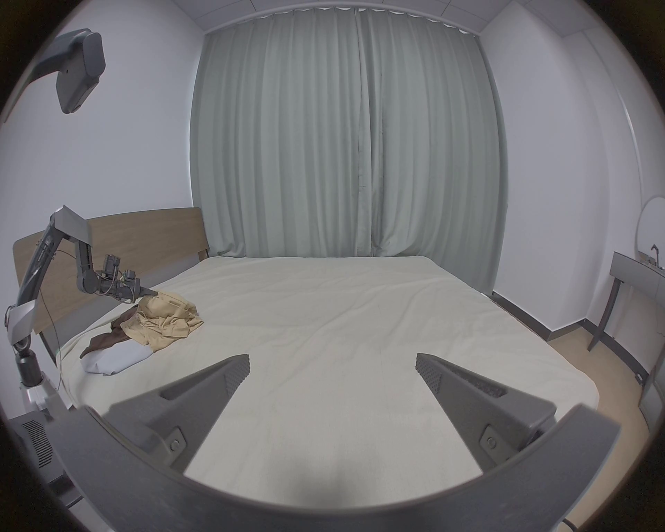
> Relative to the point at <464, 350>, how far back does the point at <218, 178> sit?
About 85cm
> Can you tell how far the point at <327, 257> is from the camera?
About 151cm
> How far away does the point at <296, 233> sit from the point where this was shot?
About 145cm
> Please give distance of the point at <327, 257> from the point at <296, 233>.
About 32cm
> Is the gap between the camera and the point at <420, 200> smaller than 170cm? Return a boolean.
True
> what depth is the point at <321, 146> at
About 123cm
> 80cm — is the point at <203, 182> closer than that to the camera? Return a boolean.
False
